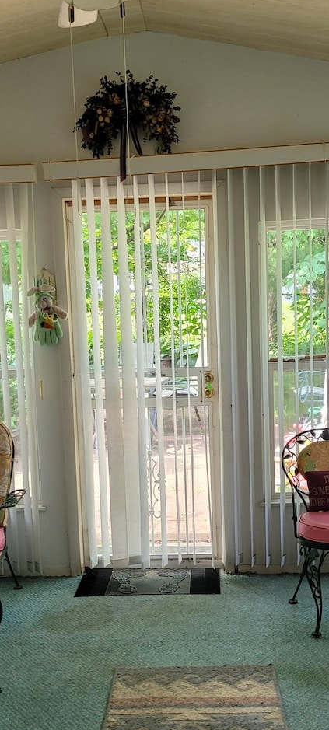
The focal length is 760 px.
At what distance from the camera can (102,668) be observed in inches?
123

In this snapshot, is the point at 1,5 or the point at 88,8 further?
the point at 1,5

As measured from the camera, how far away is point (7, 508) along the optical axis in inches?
142

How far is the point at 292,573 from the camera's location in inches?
164

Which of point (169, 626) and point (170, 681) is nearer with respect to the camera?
point (170, 681)

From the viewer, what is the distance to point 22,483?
4.32 meters

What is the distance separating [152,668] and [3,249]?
2.30m

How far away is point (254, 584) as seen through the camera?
402 cm

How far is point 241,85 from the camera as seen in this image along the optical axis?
4054 mm

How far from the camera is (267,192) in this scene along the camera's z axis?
4054mm

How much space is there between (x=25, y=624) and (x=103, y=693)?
0.79 m

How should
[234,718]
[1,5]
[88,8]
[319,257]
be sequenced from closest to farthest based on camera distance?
[88,8] → [234,718] → [1,5] → [319,257]

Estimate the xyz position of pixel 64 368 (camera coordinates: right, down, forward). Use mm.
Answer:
(-548, 18, 4203)

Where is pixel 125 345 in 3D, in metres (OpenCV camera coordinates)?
(-0.21, -0.10, 4.12)

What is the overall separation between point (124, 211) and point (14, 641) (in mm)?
2212

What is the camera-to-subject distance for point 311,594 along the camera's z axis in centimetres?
384

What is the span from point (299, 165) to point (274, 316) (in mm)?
785

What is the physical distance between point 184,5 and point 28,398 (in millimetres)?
2089

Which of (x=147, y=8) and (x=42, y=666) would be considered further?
(x=147, y=8)

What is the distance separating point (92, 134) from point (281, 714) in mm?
2900

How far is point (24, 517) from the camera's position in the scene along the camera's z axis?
4234mm

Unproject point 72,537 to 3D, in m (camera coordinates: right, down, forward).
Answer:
(-0.51, 0.97, 4.24)

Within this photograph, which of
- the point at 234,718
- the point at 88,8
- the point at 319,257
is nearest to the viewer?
the point at 88,8
